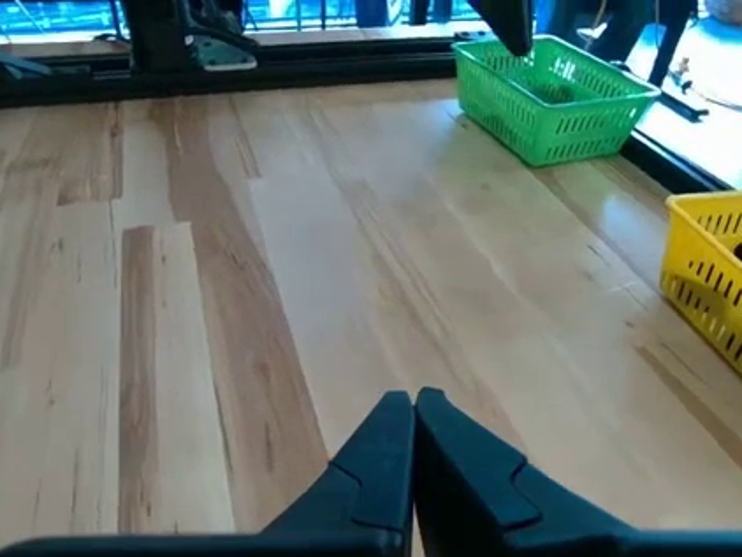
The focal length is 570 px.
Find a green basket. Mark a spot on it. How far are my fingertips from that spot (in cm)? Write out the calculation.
Where the fingertips would meet: at (418, 414), depth ≈ 10.9 cm
Green basket: at (533, 106), depth ≈ 43.2 cm
Ahead = object depth − fingertip depth = 43.2 − 10.9 = 32.3 cm
Right of the fingertips ≈ 11.9 cm
Down from the fingertips ≈ -17.9 cm
Total distance = √(ahead² + right² + down²) = √(32.3² + 11.9² + (-17.9)²) = 38.8 cm
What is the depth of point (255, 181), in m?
0.427
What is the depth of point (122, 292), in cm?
32.7
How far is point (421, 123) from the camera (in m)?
0.520
